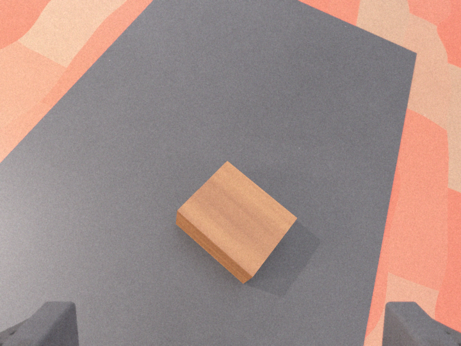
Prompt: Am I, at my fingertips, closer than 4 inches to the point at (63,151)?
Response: no

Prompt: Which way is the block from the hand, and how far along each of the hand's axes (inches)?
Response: right 0.1 inches, up 0.1 inches, forward 3.6 inches

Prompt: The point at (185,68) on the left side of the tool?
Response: yes

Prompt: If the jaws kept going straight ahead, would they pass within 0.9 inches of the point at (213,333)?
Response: no

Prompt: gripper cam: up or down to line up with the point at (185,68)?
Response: up

